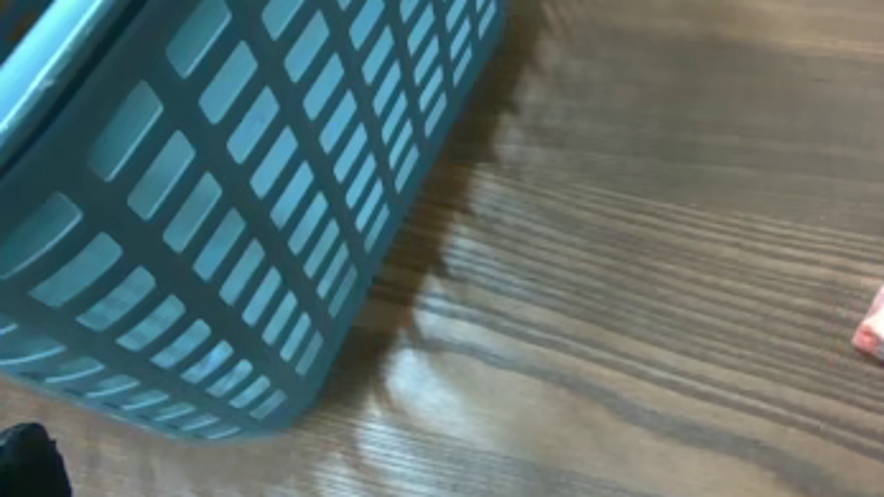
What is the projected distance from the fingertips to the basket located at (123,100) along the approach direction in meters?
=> I'd say 0.127 meters.
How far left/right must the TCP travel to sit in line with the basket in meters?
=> That's 0.095 meters to the left.
